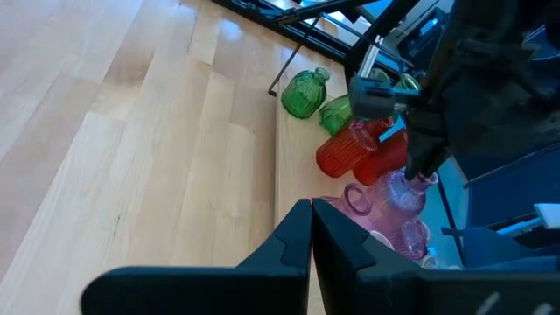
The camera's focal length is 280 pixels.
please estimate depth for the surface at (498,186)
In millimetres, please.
2163 mm

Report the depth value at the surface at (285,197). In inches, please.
15.7 in

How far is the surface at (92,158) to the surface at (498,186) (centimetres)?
263.7 cm

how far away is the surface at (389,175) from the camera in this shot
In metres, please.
0.329 m

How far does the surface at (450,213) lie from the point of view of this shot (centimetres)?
218.2 cm

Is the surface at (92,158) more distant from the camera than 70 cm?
nope

